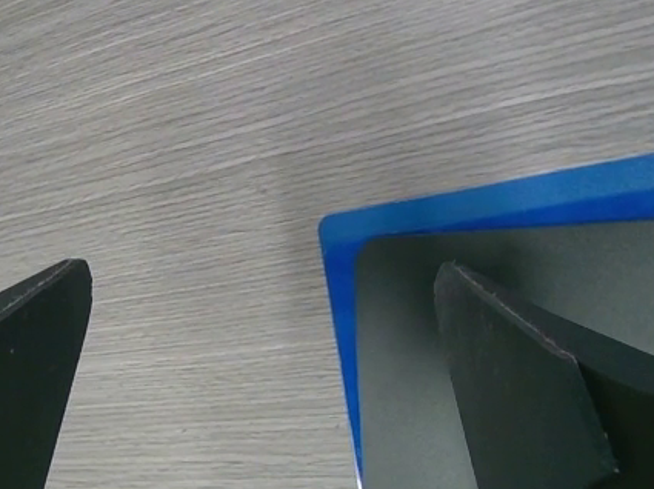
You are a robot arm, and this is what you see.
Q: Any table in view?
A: yes
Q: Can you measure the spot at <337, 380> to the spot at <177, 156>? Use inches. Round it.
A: The distance is about 5 inches.
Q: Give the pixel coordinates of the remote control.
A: This image doesn't seem to have a remote control in it.
